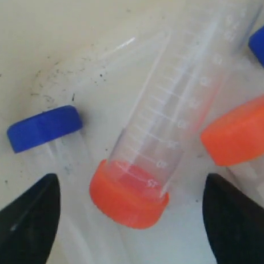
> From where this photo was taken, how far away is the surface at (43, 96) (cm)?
about 14.9 centimetres
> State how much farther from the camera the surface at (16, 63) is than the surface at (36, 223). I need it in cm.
about 2.8 centimetres
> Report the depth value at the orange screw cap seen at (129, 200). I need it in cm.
about 11.2 centimetres
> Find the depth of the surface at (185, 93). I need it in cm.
about 12.5 centimetres
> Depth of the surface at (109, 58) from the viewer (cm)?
about 13.5 centimetres
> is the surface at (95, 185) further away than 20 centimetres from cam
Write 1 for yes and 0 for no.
0
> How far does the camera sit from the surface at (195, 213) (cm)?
about 13.4 centimetres
